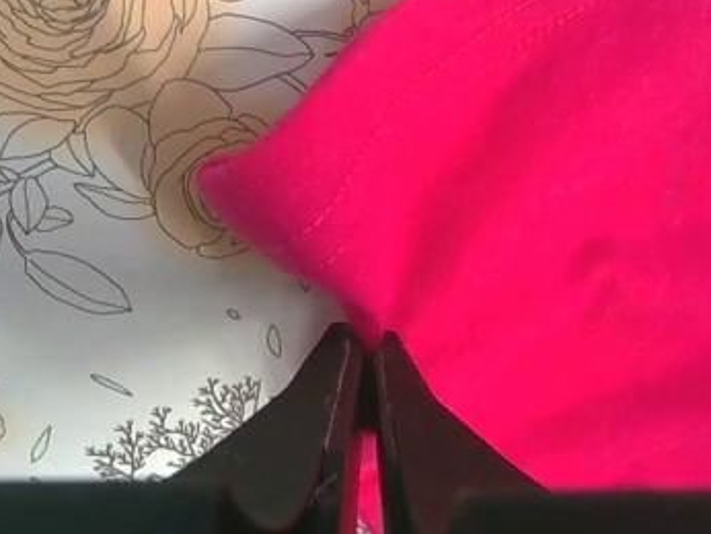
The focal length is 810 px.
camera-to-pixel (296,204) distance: 14.2 centimetres
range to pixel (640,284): 19.2 centimetres
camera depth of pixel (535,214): 16.9 centimetres
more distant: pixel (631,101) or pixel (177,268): pixel (631,101)
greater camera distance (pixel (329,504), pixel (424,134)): pixel (424,134)
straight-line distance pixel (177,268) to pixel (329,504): 8.4 centimetres
